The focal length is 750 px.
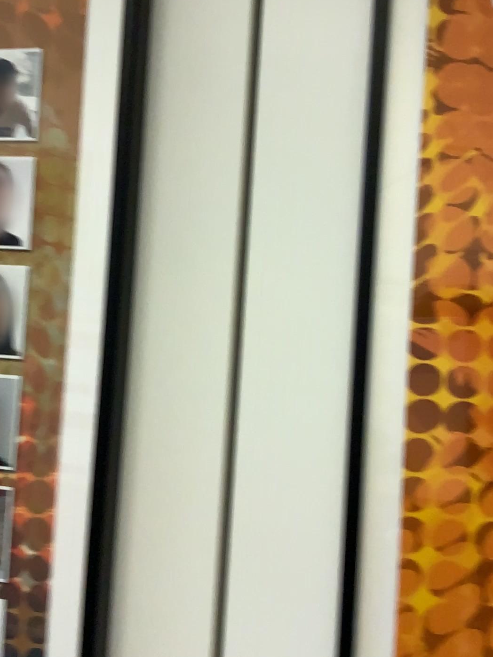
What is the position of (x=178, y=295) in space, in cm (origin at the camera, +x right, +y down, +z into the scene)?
(-5, -3, 60)

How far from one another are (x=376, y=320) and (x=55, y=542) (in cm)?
30

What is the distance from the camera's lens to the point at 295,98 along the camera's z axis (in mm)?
583

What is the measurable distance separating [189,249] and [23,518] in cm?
25

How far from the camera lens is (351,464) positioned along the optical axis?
0.54m

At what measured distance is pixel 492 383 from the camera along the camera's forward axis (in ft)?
1.71

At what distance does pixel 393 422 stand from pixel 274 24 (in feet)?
1.06

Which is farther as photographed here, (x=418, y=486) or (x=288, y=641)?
(x=288, y=641)

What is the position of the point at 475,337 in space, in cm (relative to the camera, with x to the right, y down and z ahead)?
(16, 1, 52)

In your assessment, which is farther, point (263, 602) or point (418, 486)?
point (263, 602)

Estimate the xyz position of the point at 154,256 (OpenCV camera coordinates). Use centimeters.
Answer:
(-7, -6, 61)

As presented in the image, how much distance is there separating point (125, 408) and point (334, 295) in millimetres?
193

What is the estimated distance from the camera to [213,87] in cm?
59

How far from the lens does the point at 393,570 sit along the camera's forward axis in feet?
1.75

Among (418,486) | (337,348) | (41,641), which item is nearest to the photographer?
(418,486)

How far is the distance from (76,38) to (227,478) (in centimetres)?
38

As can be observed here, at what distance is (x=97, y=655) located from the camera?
23.6 inches

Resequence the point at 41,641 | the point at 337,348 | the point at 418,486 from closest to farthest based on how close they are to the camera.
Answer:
1. the point at 418,486
2. the point at 337,348
3. the point at 41,641

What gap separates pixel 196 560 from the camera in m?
0.59

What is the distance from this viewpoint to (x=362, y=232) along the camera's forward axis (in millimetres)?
561

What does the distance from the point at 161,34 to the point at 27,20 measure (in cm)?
11

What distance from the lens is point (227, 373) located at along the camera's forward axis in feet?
1.92

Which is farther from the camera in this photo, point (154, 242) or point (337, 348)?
point (154, 242)
